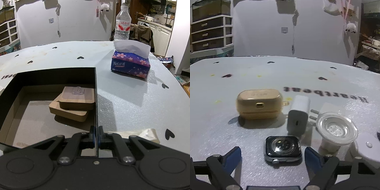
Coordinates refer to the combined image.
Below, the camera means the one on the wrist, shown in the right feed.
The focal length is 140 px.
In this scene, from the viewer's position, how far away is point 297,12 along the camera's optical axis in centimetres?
99.6

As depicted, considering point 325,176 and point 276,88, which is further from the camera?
point 276,88

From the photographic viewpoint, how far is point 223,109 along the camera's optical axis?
23.0 cm

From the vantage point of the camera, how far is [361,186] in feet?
0.166

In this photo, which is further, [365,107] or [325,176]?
[365,107]

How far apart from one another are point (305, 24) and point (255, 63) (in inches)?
30.61

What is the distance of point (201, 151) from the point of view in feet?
0.470

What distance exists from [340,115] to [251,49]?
3.801ft

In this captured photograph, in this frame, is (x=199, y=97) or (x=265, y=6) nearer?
(x=199, y=97)

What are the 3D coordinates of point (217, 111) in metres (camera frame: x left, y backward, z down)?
(0.124, -0.226, 0.026)

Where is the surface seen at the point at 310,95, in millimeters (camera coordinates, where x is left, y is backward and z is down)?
(-56, -299, 0)

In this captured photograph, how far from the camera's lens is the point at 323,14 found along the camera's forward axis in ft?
3.203

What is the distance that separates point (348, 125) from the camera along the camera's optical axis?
16.1 centimetres

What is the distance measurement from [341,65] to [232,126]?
56.0cm

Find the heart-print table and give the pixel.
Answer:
[201,123]

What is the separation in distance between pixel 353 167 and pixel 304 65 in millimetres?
472

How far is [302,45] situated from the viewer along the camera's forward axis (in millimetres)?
1129

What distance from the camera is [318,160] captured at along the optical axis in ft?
0.319
